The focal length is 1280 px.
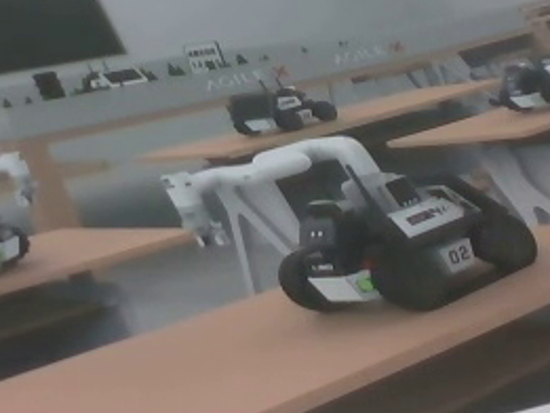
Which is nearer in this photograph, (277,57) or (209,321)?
(209,321)

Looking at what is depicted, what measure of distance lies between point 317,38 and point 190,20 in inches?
1.42

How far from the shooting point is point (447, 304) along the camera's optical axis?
281 millimetres

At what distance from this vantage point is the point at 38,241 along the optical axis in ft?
0.953

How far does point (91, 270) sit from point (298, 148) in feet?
0.206

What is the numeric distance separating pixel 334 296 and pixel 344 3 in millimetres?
116

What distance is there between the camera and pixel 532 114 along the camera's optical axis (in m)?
0.330

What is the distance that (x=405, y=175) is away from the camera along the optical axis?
31.0cm

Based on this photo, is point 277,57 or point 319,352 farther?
point 277,57

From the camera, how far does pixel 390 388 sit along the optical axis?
0.869 ft

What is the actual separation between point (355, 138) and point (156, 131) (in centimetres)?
5.0

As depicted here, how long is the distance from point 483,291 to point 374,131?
58 mm

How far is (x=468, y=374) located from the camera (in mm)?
269

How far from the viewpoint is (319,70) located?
13.40 inches

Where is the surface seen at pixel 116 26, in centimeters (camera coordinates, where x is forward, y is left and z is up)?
(35.2, 4.4, 5.0)

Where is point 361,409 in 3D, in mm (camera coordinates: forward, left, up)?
(261, -17, -41)

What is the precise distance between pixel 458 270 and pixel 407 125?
0.053 meters

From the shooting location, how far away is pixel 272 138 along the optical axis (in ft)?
1.046

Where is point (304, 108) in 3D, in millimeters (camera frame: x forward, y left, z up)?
(329, -8, 25)

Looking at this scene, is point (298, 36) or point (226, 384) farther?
point (298, 36)

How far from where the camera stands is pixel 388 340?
0.900 feet
